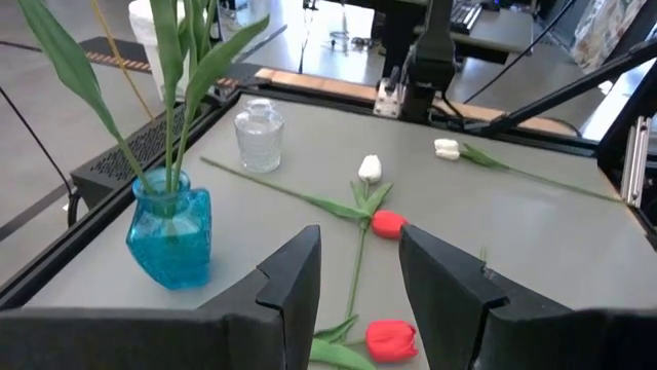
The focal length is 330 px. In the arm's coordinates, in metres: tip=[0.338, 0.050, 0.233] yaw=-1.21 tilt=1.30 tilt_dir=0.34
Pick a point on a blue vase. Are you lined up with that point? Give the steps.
Blue vase: pixel (169, 234)
Spot straight below the gripper: below the image
Error right in the image ≈ -0.140 m
Error up in the image ≈ 0.132 m
Image right, in the arm's axes = (cos(yaw), sin(yaw)) = (cos(-1.21), sin(-1.21)) = (0.353, -0.936)
Image up, in the arm's axes = (-sin(yaw), cos(yaw)) = (0.936, 0.353)
Move = error right · image right + error up · image up = -0.140 · (0.353, -0.936) + 0.132 · (0.936, 0.353) = (0.074, 0.178) m
Goal = tip + move = (0.338, 0.050) + (0.074, 0.178) = (0.412, 0.228) m
Distance to move = √(0.074² + 0.178²) = 0.193 m
Lined up (within 0.02 m)? 0.193 ≥ 0.02, so no
